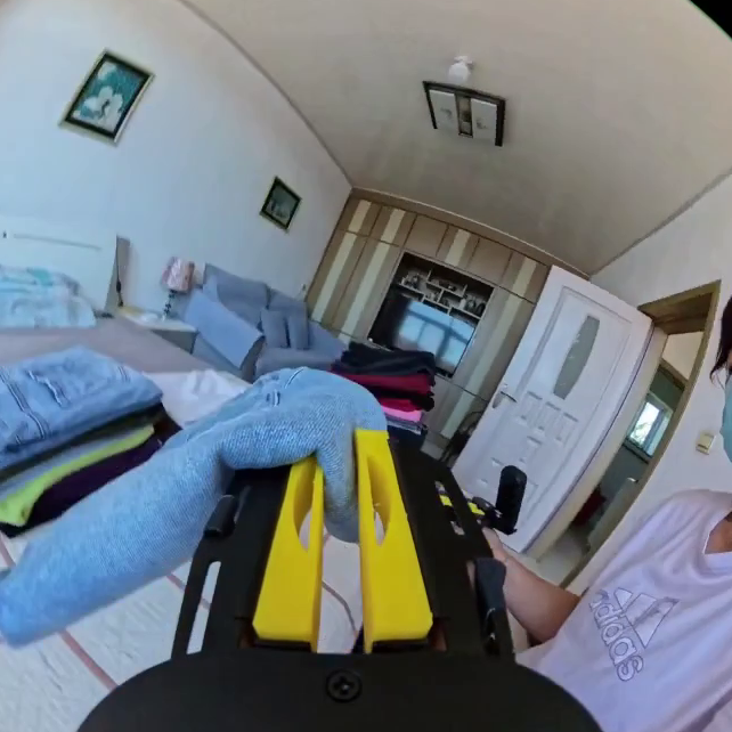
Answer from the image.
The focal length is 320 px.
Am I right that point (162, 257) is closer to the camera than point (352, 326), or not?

Yes.

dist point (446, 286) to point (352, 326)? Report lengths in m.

Looks like 1.53 meters.

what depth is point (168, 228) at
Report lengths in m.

About 2.33 meters from the camera.

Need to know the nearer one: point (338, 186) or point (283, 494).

The closer one is point (283, 494).

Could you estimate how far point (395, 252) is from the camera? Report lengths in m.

It's 4.79 meters away.

